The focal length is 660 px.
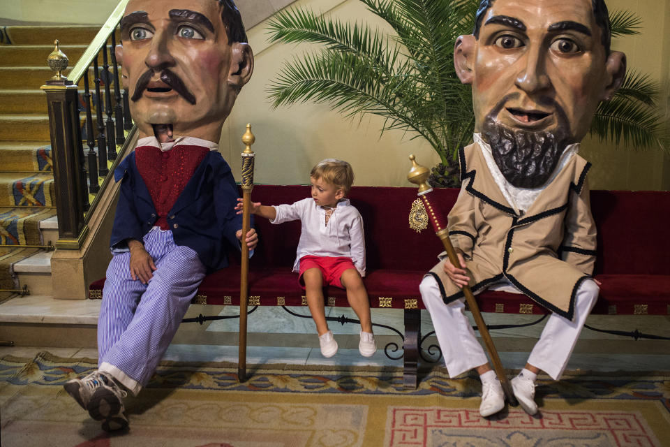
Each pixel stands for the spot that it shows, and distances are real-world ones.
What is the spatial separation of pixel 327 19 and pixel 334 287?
3624 millimetres

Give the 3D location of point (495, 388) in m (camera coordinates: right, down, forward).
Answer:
(0.75, 0.77, 3.06)

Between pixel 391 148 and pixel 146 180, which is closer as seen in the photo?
pixel 146 180

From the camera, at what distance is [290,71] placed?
6164 millimetres

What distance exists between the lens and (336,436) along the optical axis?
2914mm

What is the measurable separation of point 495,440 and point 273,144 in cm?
434

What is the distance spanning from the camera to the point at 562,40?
130 inches

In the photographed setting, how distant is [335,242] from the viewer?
139 inches

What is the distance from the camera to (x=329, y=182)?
11.4 feet

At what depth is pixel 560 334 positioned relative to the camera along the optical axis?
3.02 m

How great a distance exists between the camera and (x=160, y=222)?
3590 millimetres

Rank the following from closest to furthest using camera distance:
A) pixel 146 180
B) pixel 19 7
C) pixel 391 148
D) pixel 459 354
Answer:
pixel 459 354 < pixel 146 180 < pixel 391 148 < pixel 19 7

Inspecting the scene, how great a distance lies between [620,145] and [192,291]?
15.0ft

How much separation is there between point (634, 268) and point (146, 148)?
2890 millimetres

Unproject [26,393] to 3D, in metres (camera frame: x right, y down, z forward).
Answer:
(-1.58, 0.87, 3.36)

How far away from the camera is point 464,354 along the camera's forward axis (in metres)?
3.09

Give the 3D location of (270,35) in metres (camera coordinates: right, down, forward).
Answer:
(-0.62, -1.81, 6.33)

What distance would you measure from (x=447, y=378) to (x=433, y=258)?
0.79 meters

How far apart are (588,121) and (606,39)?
0.42 meters

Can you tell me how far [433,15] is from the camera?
4.68 meters

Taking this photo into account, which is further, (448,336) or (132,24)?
(132,24)

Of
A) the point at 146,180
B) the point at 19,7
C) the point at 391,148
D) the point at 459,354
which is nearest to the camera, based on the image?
the point at 459,354
